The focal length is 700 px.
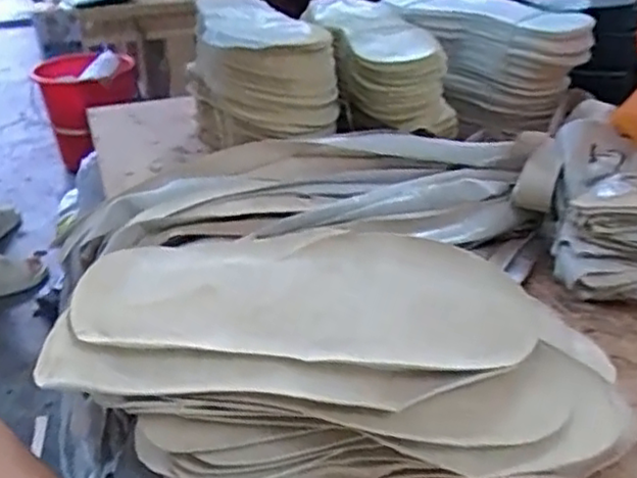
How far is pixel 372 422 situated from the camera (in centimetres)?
32.8

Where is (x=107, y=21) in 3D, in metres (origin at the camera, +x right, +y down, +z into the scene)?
(-0.497, -0.512, 1.651)

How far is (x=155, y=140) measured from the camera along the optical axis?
83.1 centimetres

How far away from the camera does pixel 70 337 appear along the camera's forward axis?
1.216 feet

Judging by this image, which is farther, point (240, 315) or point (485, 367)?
point (240, 315)

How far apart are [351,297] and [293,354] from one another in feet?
0.162

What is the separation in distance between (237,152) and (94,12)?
1166 mm

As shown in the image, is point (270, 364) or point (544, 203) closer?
point (270, 364)

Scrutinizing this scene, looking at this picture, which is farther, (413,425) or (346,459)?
(346,459)

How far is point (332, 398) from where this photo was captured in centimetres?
33.4

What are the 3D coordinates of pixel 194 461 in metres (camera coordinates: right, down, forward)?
(-0.062, 0.112, 0.353)

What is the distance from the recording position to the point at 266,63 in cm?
61.0

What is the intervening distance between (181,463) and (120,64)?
2329 millimetres

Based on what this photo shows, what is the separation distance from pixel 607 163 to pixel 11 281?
1561mm

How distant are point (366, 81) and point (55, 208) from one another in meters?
1.844

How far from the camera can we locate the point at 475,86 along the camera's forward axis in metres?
0.765

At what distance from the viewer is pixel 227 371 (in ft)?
1.156

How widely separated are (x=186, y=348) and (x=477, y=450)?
5.98 inches

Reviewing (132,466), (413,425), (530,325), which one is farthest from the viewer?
(132,466)

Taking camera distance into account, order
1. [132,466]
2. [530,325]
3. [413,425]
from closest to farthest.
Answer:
[413,425], [530,325], [132,466]

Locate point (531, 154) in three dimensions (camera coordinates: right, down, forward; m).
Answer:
(0.177, -0.070, 0.584)

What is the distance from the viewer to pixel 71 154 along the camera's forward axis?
2.348 meters

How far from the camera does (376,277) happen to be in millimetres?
389
